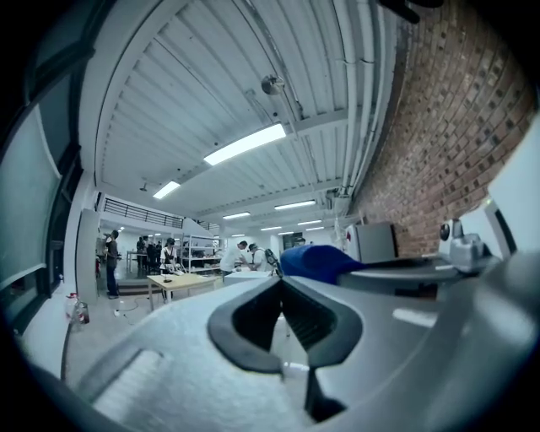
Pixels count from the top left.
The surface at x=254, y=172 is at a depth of 2.56m.
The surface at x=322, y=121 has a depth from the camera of 1.29m.
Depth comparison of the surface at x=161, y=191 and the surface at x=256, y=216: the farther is the surface at x=256, y=216.
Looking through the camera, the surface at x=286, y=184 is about 3.12m away.
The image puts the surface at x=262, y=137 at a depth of 1.29m.
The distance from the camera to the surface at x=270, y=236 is 5.16m.
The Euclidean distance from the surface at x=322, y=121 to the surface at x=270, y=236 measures 4.46m.
